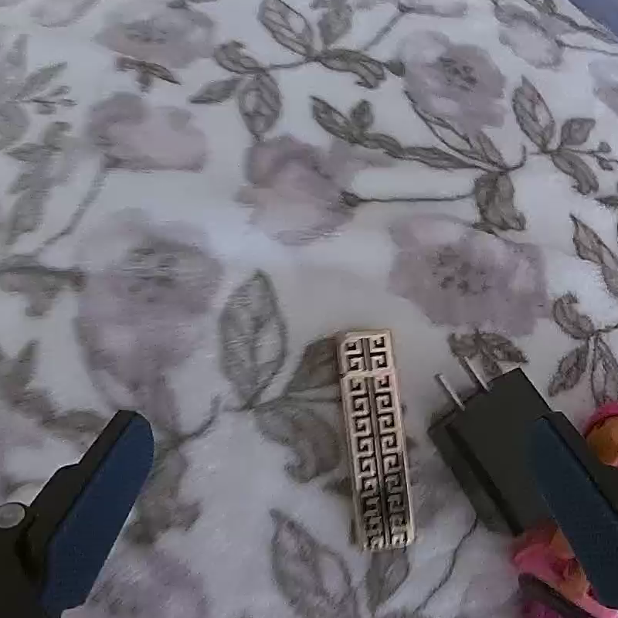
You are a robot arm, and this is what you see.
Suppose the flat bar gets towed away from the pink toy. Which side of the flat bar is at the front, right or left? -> Left
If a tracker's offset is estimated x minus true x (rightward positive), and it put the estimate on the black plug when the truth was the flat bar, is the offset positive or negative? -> Positive
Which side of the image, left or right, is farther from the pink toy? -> Left
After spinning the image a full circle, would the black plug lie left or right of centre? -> Right
